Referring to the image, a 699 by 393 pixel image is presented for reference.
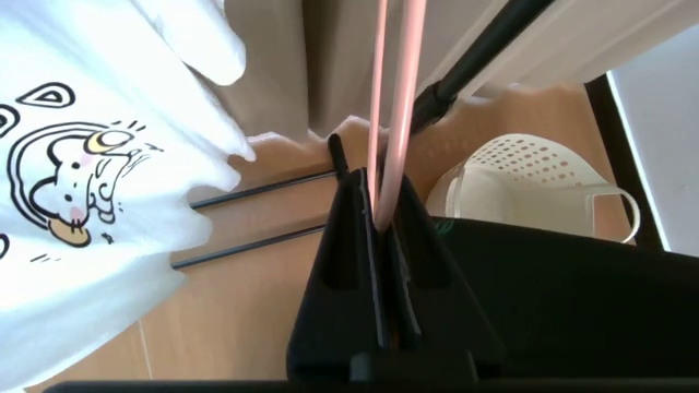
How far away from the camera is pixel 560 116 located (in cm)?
130.2

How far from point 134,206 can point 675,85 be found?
140.1cm

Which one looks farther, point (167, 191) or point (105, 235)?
point (167, 191)

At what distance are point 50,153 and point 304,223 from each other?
31.99 inches

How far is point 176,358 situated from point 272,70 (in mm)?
868

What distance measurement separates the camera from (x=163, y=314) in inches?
41.08

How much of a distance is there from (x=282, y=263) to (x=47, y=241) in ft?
2.629

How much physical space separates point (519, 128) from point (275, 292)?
1.011 metres

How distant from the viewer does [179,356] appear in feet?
3.393

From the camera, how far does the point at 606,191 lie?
89.0cm

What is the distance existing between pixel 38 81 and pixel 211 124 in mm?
281

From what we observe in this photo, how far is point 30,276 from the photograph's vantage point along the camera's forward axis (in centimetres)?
32.4

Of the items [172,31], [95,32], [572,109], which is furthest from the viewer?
[572,109]

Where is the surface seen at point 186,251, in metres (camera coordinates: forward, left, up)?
(1.064, 0.499, -0.154)

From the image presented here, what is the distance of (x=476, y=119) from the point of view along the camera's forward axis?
4.125 feet

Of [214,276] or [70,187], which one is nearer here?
[70,187]

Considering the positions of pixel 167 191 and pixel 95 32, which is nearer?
pixel 95 32

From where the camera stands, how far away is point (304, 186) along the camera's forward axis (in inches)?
44.90

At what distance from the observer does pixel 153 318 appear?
3.403 ft

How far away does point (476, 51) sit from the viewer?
0.247 m

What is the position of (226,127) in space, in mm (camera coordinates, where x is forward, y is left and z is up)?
(586, 207, 122)

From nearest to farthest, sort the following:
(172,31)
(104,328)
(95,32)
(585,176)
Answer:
(95,32)
(172,31)
(104,328)
(585,176)

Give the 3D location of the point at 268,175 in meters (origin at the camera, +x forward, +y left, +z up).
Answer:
(1.129, 0.265, 0.080)
